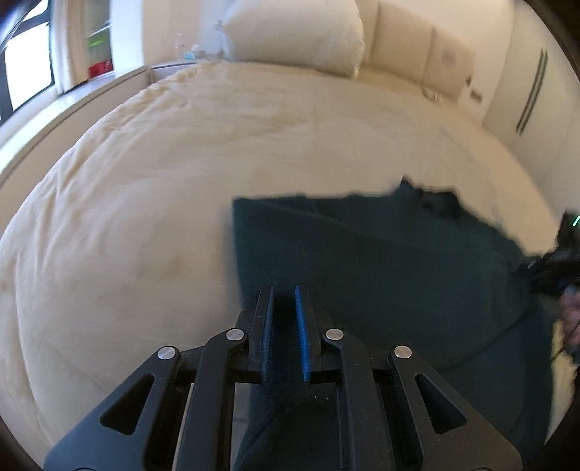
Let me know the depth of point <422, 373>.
Approximately 53 millimetres
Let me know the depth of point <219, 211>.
Approximately 200 millimetres
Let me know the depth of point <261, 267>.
Approximately 159 millimetres
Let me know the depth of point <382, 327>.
Approximately 140 millimetres
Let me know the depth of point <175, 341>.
Approximately 125 millimetres
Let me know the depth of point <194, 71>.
Approximately 559 millimetres
